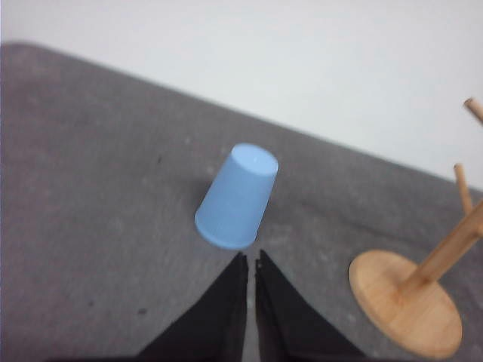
Any idea how wide the upturned cup is?
1: 41 millimeters 2: 125 millimeters 3: 219 millimeters 4: 71 millimeters
=> 4
The upturned cup — how long is it?
1: 129 millimeters 2: 253 millimeters
=> 1
What distance is the upturned cup from the camera at?
1: 384 millimeters 2: 199 millimeters 3: 54 millimeters 4: 104 millimeters
=> 1
